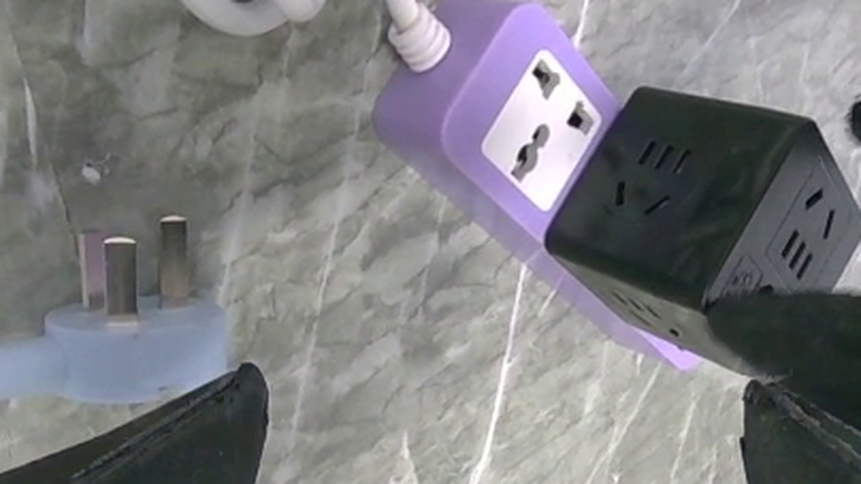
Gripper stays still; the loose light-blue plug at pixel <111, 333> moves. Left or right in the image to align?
Right.

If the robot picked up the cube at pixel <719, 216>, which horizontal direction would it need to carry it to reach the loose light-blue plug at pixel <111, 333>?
Left.

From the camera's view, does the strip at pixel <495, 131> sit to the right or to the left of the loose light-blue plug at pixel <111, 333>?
Right.

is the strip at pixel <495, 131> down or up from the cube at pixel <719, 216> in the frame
Up.

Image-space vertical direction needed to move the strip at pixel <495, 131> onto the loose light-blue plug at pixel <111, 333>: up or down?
Down.

